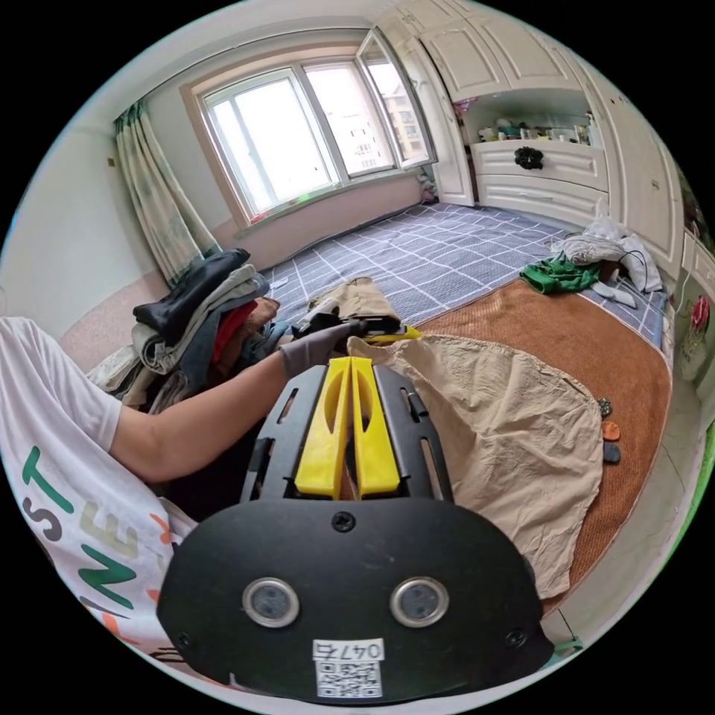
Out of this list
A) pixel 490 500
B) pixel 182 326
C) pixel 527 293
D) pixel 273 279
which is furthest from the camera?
pixel 273 279

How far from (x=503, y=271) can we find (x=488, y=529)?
0.93 metres

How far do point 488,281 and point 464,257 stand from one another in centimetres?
25.9

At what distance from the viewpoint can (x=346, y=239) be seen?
1623 millimetres

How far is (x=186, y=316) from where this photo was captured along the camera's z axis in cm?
37.9

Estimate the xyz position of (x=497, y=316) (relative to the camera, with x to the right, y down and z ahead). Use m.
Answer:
(0.403, -0.139, 0.536)

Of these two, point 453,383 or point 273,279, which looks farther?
point 273,279

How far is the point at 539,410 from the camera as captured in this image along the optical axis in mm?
321

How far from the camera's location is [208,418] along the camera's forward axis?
0.789ft

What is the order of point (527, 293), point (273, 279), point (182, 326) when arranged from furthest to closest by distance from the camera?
point (273, 279) → point (527, 293) → point (182, 326)

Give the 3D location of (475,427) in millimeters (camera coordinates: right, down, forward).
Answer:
(213, 120, 348)

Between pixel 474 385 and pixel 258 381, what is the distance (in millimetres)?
419

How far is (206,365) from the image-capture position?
42.3 centimetres

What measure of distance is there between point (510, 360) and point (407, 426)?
1.574ft

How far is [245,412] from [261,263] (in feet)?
6.50

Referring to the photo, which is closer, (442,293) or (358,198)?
(442,293)

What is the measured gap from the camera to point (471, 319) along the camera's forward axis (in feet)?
1.85

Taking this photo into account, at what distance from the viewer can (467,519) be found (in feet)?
0.14

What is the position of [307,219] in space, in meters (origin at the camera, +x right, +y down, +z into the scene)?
(-0.512, -1.346, 1.648)

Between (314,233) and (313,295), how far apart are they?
3.841 ft

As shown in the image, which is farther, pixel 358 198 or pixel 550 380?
pixel 358 198

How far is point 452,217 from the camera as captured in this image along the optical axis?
1.32 meters

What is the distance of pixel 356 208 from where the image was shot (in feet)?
5.55
